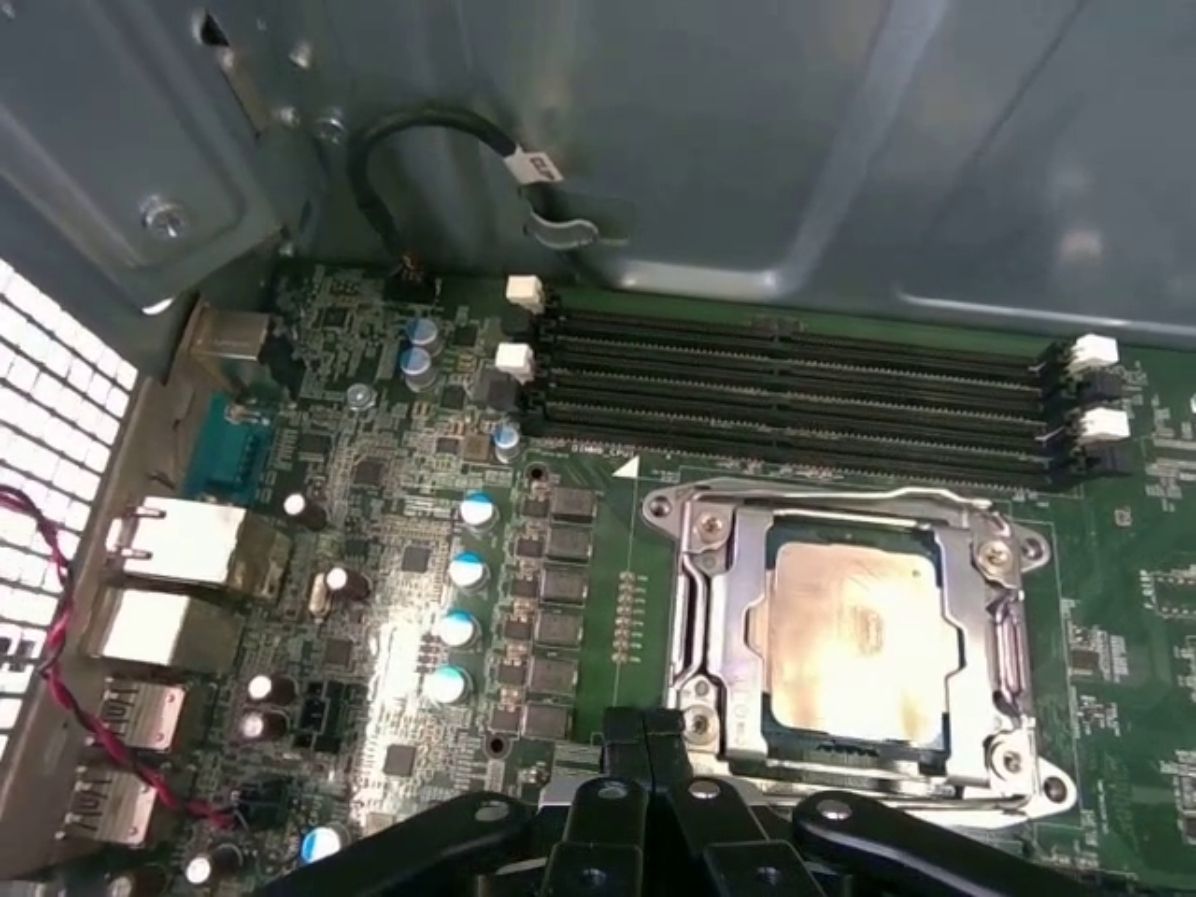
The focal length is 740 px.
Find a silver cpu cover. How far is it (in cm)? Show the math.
Pixel: (849, 625)
Edge pixels: (671, 645), (1027, 661)
Apparent span = sqrt((1027 - 671)^2 + (661 - 645)^2) = 356 px
True span: about 8.3 cm
Distance from the camera = focal length * true span / apparent span = 740 * 8.3 / 356 = 17.3 cm
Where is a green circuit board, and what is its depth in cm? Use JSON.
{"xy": [393, 468], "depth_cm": 19.1}
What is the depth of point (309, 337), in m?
0.20
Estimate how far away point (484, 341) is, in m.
0.20
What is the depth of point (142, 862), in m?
0.15
